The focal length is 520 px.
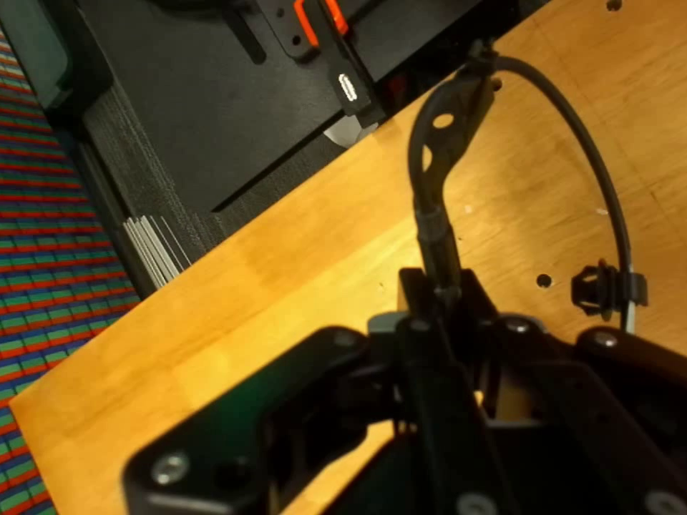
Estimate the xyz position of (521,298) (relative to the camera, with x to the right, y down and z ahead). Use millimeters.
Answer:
(121, 28, 356)

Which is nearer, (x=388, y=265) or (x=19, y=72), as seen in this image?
(x=388, y=265)

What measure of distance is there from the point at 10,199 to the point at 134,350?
2.759 feet

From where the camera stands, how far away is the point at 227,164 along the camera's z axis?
17.40 inches

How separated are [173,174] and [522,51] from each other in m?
0.299

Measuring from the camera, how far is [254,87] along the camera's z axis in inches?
16.82

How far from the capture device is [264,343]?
0.439 m

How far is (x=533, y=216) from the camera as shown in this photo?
0.351 metres

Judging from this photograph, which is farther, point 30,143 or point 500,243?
point 30,143

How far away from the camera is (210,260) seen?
1.499 feet

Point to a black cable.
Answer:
(435, 235)

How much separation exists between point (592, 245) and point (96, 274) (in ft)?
3.623

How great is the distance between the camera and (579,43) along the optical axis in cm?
33.6

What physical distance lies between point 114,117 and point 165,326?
1.169m

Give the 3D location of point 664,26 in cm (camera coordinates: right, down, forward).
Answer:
(19.4, -14.0, 31.7)

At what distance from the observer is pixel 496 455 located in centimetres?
7.7

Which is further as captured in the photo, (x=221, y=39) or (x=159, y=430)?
(x=159, y=430)

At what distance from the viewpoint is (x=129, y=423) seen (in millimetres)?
501
